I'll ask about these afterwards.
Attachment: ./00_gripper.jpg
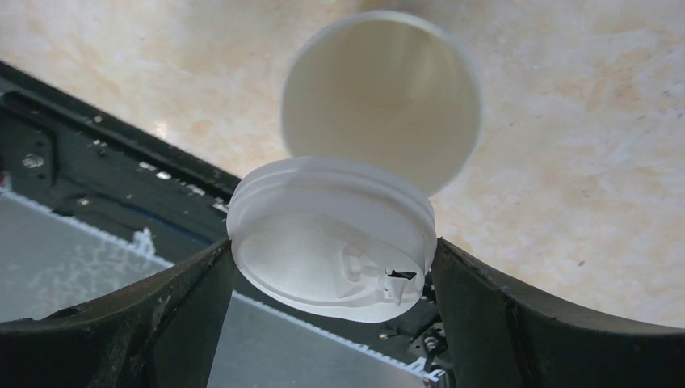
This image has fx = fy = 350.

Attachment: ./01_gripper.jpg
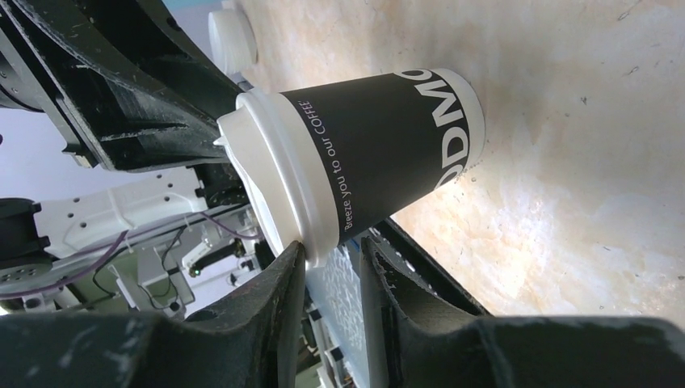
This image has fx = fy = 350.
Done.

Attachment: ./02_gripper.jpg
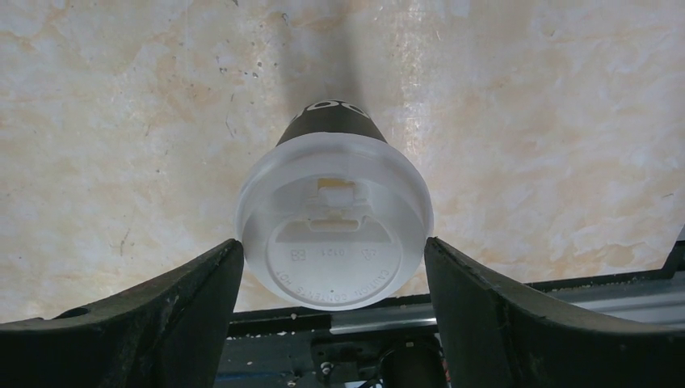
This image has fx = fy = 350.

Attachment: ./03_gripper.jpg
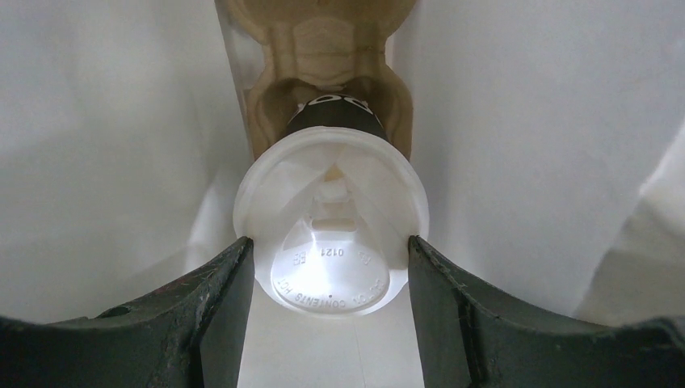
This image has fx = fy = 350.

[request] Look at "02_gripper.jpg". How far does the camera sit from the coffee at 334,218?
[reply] 14 centimeters
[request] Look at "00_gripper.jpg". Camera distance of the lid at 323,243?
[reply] 12 centimeters
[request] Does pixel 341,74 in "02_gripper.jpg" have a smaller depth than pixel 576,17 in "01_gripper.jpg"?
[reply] No
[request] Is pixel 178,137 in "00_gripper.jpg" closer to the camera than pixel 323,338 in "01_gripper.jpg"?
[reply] Yes
